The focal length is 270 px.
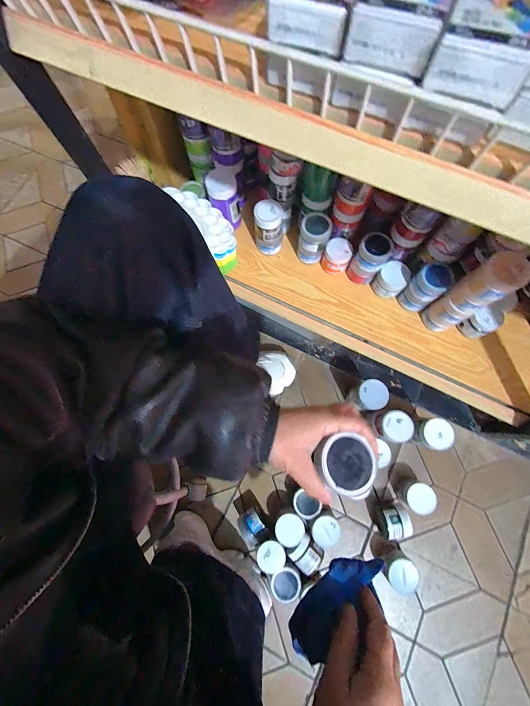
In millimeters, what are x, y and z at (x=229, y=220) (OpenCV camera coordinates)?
(-77, -286, 588)

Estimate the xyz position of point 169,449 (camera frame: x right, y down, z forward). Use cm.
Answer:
(-9.0, 9.2, 25.7)

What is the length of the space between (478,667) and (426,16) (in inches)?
35.33

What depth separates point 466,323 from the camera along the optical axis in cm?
53.2

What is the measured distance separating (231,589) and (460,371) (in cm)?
58.2

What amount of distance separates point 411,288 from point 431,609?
635 millimetres

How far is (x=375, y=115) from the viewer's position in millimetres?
209

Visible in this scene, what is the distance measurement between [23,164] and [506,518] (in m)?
1.639

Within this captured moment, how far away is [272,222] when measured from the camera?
1.755ft

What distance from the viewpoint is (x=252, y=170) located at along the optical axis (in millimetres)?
577

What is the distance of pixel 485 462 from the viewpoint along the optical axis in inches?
23.98

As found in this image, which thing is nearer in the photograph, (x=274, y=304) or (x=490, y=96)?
(x=490, y=96)

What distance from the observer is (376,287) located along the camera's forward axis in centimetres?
58.1

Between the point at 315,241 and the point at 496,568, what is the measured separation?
774 mm

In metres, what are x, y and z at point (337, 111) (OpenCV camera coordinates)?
(0.058, -0.193, 0.217)

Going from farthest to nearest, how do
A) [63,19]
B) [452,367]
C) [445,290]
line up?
[452,367] > [445,290] > [63,19]

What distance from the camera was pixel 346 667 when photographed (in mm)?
225

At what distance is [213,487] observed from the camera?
60.9 cm

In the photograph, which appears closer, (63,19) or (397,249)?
(63,19)

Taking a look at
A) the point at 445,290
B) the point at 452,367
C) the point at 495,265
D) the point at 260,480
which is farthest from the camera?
the point at 260,480

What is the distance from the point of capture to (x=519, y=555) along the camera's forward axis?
562 mm

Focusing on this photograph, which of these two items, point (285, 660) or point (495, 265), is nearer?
point (495, 265)

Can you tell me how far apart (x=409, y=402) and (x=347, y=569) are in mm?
463
